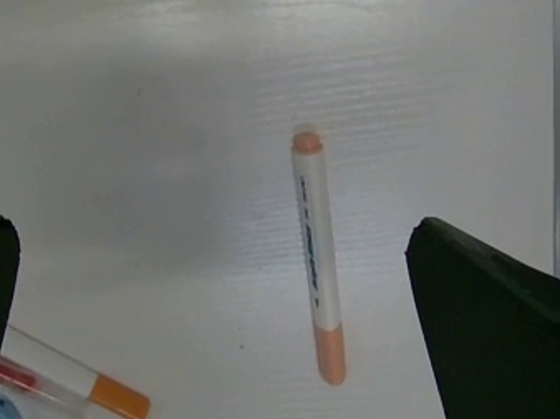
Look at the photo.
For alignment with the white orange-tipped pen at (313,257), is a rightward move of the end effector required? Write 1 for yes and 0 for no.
1
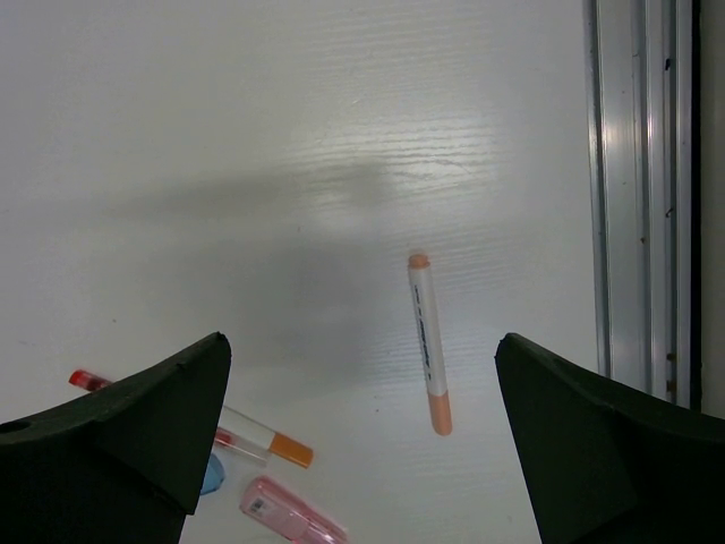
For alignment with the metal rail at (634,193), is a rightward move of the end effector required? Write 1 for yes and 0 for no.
1
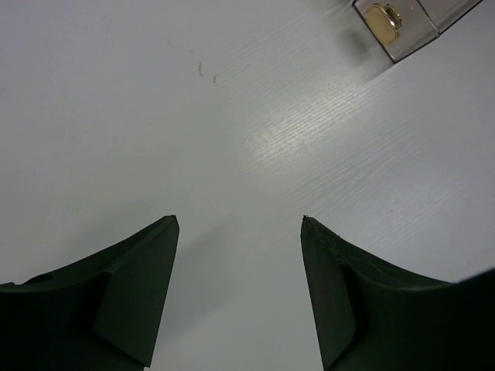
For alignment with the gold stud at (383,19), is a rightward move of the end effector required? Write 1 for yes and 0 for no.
1
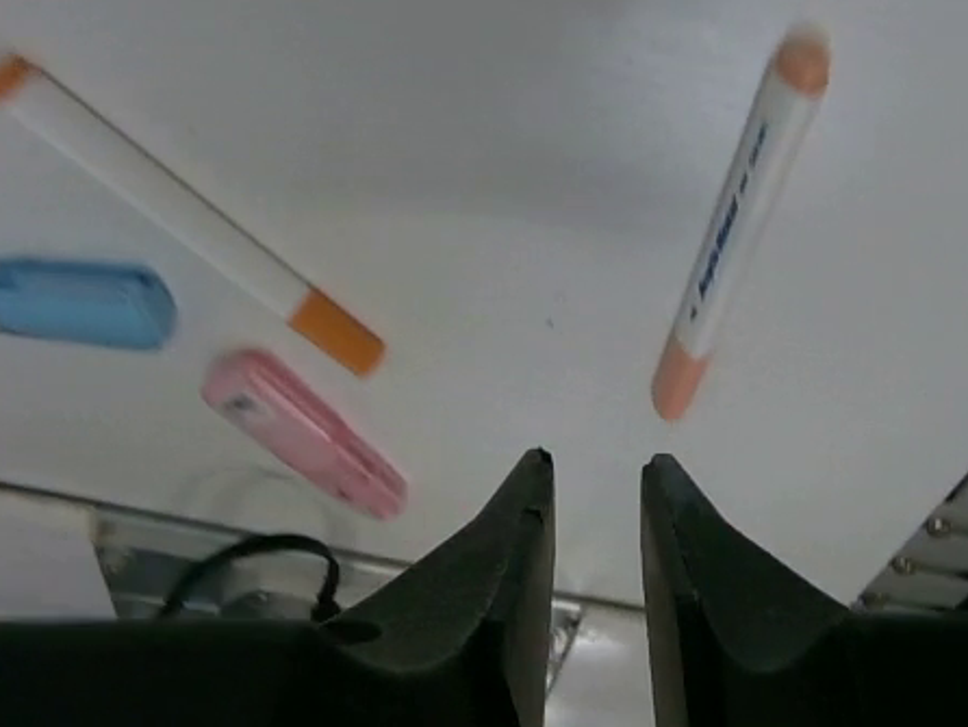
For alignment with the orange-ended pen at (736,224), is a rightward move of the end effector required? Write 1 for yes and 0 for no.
1
